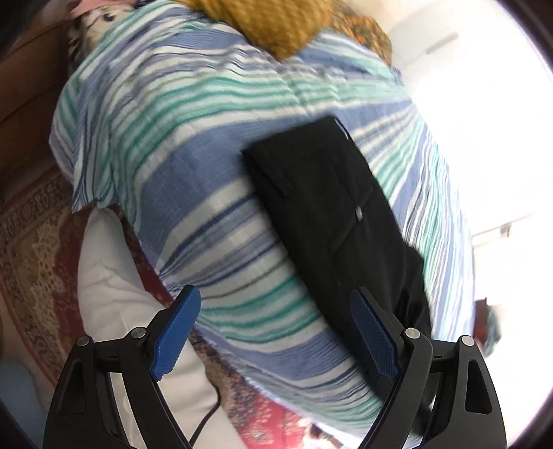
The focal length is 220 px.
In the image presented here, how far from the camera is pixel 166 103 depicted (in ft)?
0.453

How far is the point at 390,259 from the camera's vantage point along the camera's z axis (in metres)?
0.230

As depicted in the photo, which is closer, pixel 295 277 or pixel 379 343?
pixel 379 343

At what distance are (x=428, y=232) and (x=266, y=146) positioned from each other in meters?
0.463

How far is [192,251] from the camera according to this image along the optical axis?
0.153 meters

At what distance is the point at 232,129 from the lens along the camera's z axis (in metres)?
0.161

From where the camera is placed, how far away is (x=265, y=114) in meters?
0.201

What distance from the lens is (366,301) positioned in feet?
0.304

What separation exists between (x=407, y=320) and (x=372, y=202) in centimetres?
17.1

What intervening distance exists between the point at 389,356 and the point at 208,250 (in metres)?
0.130

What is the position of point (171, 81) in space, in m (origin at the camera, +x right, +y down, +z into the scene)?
(-0.090, -0.125, 0.142)

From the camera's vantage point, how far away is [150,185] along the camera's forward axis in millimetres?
149

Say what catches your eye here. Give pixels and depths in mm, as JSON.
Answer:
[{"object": "white cushion", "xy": [112, 296], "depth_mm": 170}]

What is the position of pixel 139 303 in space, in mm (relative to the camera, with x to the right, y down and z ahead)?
(-144, 83, 185)

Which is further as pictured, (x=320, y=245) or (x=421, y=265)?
(x=421, y=265)

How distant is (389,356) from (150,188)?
0.185 meters

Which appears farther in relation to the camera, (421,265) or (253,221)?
(421,265)

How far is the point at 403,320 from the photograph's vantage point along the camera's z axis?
22.6 cm
